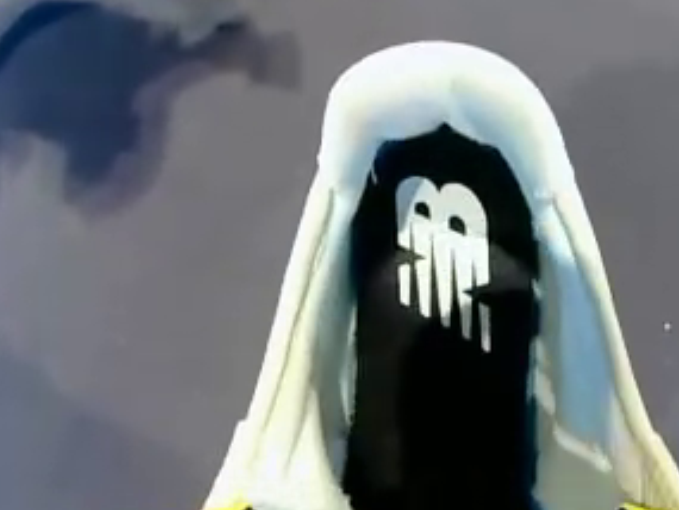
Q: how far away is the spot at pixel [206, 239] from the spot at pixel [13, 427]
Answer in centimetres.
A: Looks like 16.3 centimetres.
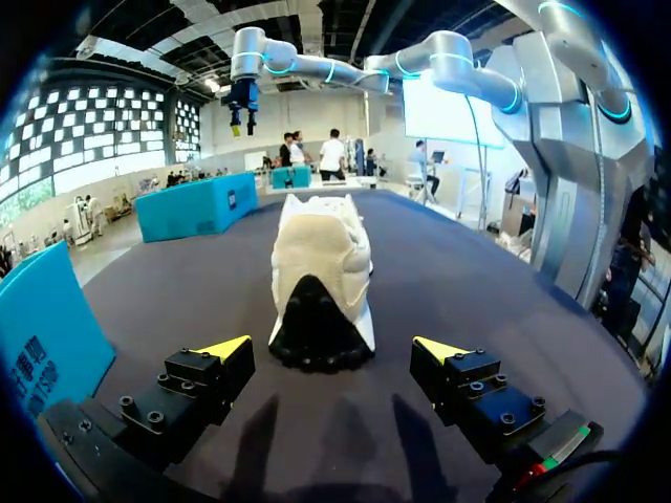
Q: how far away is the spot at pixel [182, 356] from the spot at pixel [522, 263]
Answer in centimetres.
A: Looks like 49.4 centimetres.
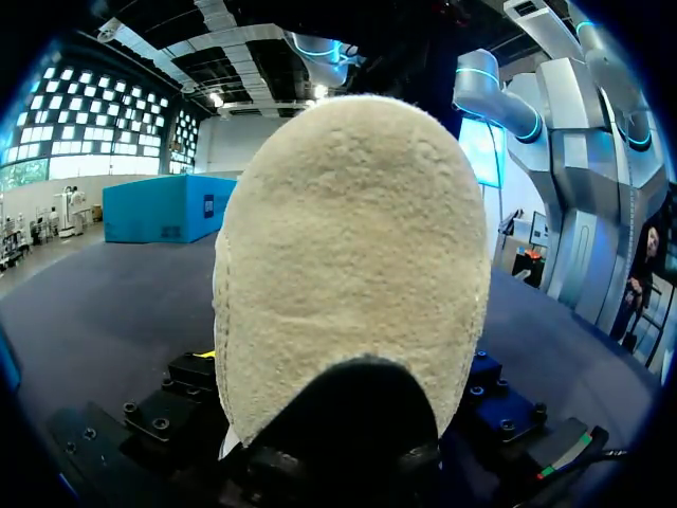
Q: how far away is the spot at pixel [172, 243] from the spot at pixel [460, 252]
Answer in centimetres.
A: Looks like 48.3 centimetres.
